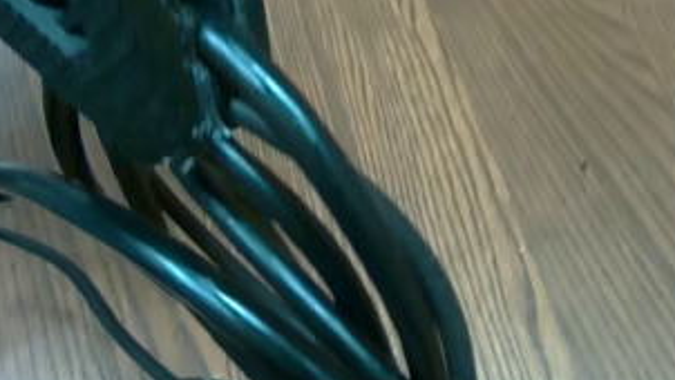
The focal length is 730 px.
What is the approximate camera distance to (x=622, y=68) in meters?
0.44

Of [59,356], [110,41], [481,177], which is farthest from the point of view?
[481,177]

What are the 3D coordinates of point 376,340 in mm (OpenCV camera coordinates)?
(5, 20, 94)

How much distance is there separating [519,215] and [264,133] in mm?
324

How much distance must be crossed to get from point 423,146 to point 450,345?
31.9 cm

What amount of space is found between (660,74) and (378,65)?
17.5 centimetres

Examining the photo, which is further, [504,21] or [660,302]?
[504,21]

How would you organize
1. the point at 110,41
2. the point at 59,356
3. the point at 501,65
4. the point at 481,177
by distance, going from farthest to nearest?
the point at 501,65 > the point at 481,177 > the point at 59,356 > the point at 110,41

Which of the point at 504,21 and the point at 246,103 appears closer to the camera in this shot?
the point at 246,103

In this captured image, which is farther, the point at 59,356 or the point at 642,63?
the point at 642,63

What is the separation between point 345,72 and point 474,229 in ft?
0.41

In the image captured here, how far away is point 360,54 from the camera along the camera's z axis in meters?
0.44

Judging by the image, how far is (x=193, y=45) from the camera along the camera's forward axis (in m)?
0.08

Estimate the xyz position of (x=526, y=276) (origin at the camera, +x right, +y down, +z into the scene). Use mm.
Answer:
(99, 45, 371)

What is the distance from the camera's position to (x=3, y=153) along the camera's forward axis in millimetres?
401

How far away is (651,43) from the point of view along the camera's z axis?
449mm

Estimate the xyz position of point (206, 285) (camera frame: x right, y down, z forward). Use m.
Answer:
(-0.016, 0.012, 0.093)

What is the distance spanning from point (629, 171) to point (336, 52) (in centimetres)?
18.4

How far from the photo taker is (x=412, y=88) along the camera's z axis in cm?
42.8

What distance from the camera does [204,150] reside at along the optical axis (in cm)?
8.6

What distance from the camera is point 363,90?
426 millimetres

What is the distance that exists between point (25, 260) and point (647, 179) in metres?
0.33

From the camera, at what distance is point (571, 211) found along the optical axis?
0.39 meters
